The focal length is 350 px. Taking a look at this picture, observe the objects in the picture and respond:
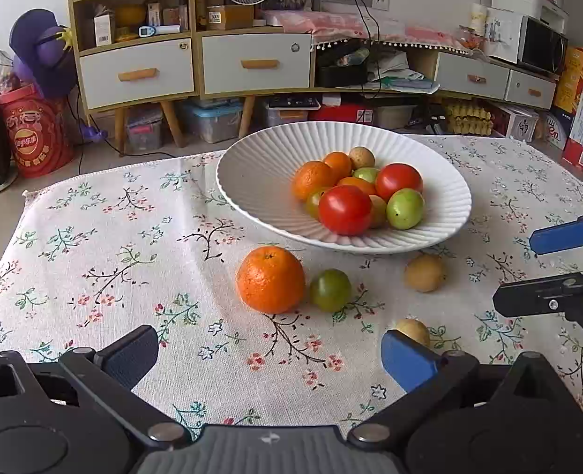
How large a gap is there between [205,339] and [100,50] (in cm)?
102.4

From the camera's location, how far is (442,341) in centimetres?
19.7

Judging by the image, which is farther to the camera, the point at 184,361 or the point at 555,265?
the point at 555,265

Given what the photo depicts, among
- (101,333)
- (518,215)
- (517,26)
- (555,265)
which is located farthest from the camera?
(517,26)

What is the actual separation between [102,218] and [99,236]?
27mm

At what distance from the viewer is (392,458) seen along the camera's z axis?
0.162 ft

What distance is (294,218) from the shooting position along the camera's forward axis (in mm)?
254

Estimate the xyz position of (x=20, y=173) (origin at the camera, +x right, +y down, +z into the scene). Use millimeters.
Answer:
(-1002, -251, 1000)

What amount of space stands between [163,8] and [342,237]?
45.27 inches

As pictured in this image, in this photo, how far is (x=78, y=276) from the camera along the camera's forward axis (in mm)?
226

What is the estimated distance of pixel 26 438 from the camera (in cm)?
4.2

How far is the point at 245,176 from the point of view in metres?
0.283

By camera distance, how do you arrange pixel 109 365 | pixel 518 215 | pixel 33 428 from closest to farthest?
pixel 33 428 < pixel 109 365 < pixel 518 215

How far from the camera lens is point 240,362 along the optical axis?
7.20 inches

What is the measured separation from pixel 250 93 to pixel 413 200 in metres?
0.985

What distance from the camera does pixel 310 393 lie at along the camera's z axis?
0.170 m

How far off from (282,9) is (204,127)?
56.1 centimetres

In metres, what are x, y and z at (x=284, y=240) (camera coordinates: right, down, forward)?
(-0.005, 0.002, 0.264)

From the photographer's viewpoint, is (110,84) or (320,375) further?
(110,84)

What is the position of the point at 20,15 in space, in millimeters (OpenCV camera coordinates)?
(-961, -829, 777)

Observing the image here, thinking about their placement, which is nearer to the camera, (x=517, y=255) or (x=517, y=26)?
(x=517, y=255)

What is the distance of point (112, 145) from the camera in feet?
3.543

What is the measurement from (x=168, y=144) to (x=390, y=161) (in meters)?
1.009
